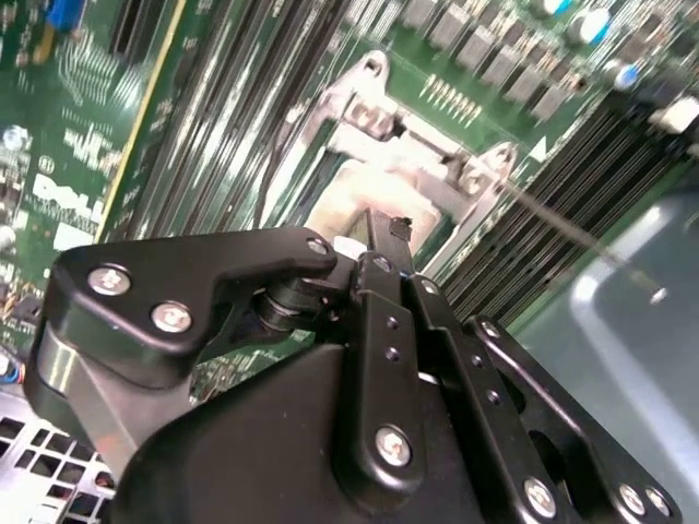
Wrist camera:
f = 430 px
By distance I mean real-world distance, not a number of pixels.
For the log: distance between point (596, 308) and point (339, 82)? Roughly is fine. 13 cm
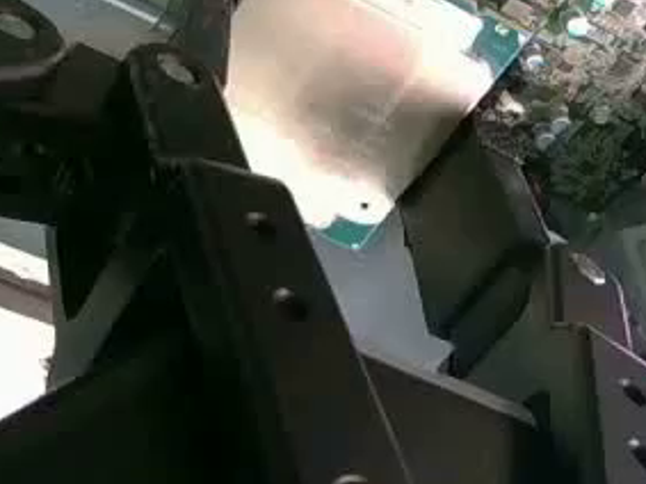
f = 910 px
For the log: distance between point (110, 156) and point (505, 380)? Roughly is fine. 5 cm
